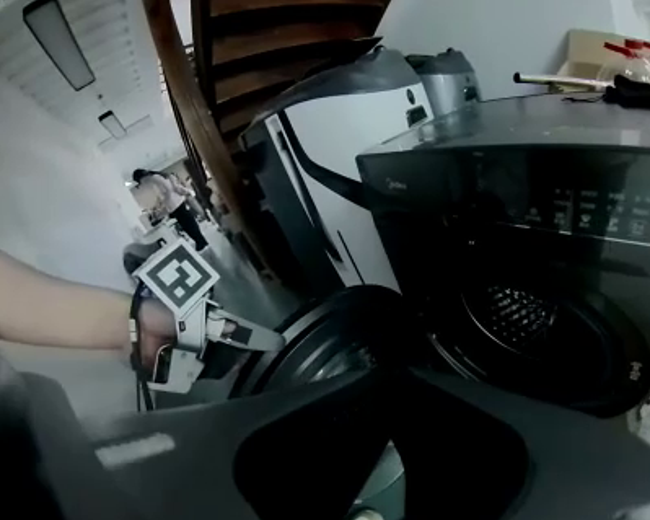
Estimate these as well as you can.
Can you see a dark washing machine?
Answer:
yes
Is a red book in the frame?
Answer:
no
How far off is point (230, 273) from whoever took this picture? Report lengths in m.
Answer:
about 2.81 meters
